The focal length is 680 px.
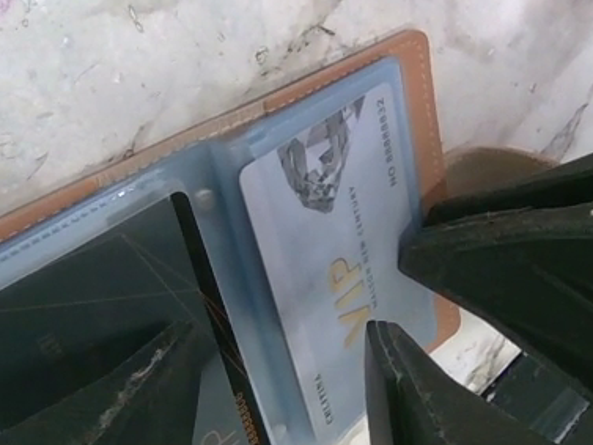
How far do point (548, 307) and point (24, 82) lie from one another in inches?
5.18

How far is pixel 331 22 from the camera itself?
0.558 ft

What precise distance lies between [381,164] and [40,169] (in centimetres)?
8.6

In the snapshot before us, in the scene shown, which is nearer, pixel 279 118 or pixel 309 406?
pixel 279 118

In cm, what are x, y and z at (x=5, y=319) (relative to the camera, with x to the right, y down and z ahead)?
(-5.3, 1.8, 12.6)

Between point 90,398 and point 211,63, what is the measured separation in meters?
0.08

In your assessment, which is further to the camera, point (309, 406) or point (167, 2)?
point (309, 406)

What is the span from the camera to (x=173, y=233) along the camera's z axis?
14.8 centimetres

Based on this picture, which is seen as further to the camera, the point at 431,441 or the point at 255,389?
the point at 255,389

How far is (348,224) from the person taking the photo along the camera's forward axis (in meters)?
0.18

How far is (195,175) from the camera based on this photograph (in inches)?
5.90

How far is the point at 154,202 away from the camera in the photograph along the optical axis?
144 millimetres

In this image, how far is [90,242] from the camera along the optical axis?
0.445ft

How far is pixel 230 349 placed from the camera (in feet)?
0.54

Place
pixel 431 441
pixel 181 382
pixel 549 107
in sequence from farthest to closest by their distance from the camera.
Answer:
pixel 549 107
pixel 181 382
pixel 431 441

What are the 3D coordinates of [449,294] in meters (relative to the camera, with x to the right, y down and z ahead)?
(0.043, 0.020, 0.188)

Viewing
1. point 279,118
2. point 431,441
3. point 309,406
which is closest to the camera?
point 431,441

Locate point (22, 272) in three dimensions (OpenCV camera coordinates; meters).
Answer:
(-0.050, 0.009, 0.127)

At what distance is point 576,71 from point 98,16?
183 mm

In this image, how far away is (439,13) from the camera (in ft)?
0.64

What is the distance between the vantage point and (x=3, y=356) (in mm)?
127
